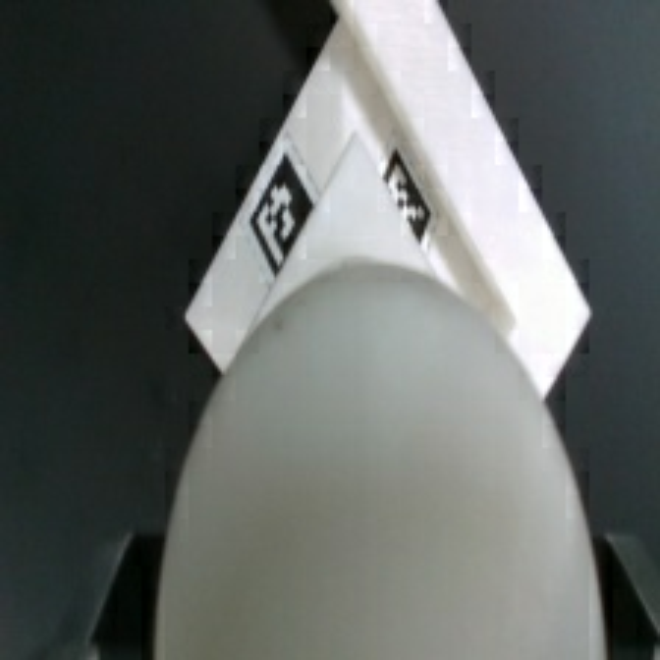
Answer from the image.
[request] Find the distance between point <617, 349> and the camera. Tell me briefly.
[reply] About 20.6 cm from the camera.
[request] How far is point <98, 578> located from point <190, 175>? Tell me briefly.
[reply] Roughly 11.9 cm in a straight line.
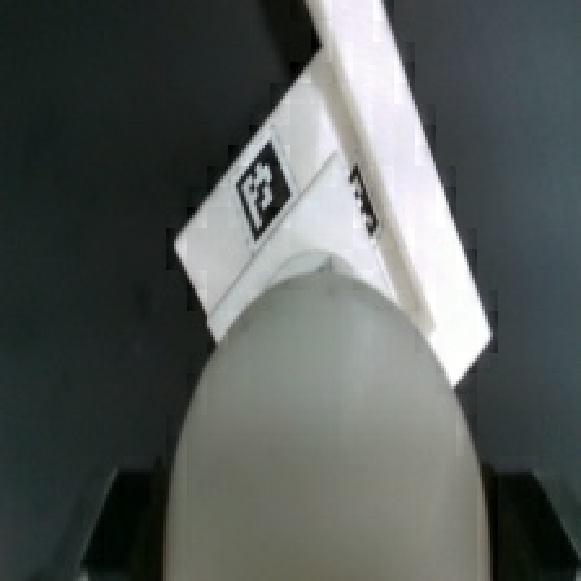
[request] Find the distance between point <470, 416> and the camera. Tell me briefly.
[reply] About 23.0 cm from the camera.
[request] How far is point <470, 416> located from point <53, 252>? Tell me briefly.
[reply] Roughly 22.1 cm in a straight line.
